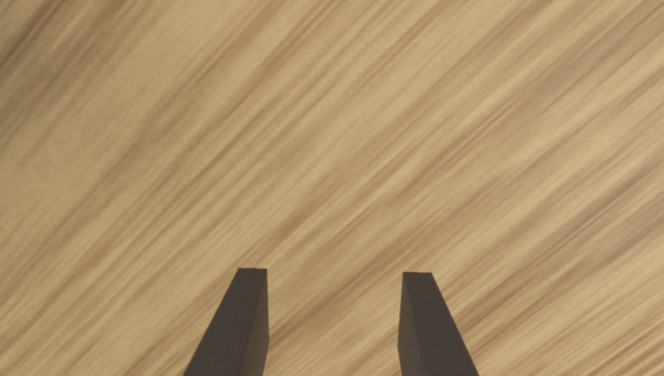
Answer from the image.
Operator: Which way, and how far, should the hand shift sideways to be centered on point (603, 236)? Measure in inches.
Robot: 3.1in right.
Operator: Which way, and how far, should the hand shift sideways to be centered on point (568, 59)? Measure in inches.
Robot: 2.3in right.
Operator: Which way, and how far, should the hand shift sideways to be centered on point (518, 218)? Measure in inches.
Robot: 2.0in right.
